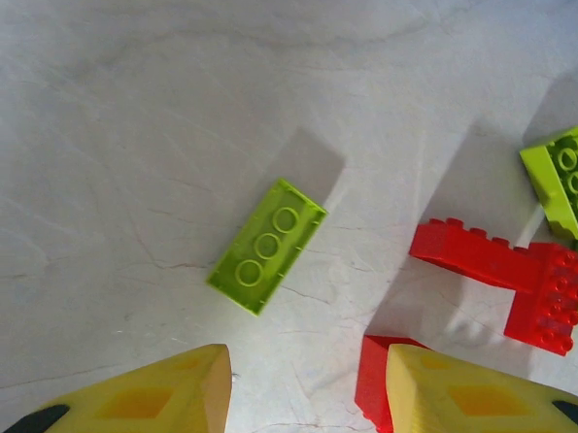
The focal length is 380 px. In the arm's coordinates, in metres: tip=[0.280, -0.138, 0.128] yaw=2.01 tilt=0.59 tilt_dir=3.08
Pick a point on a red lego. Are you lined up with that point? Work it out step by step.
Red lego: at (373, 376)
Spot straight below the gripper: (246, 305)
Gap right in the picture ≈ 0.064 m
Gap up in the picture ≈ -0.039 m
Picture right, in the arm's axes = (cos(yaw), sin(yaw)) = (cos(2.01), sin(2.01)) = (-0.425, 0.905)
Picture up, in the arm's axes = (-sin(yaw), cos(yaw)) = (-0.905, -0.425)
Move = gap right · picture right + gap up · picture up = 0.064 · (-0.425, 0.905) + (-0.039) · (-0.905, -0.425) = (0.008, 0.074) m
Goal = tip + move = (0.280, -0.138) + (0.008, 0.074) = (0.288, -0.064) m
Distance to move = √(0.008² + 0.074²) = 0.074 m
Lined up (within 0.02 m)? 0.074 ≥ 0.02, so no
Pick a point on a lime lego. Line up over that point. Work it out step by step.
Lime lego: at (267, 245)
Spot straight below the gripper: (246, 305)
Gap right in the picture ≈ 0.010 m
Gap up in the picture ≈ 0.029 m
Picture right, in the arm's axes = (cos(yaw), sin(yaw)) = (cos(2.01), sin(2.01)) = (-0.425, 0.905)
Picture up, in the arm's axes = (-sin(yaw), cos(yaw)) = (-0.905, -0.425)
Move = gap right · picture right + gap up · picture up = 0.010 · (-0.425, 0.905) + 0.029 · (-0.905, -0.425) = (-0.030, -0.003) m
Goal = tip + move = (0.280, -0.138) + (-0.030, -0.003) = (0.250, -0.141) m
Distance to move = √((-0.030)² + (-0.003)²) = 0.030 m
Lined up already (within 0.02 m)? 0.030 ≥ 0.02, so no
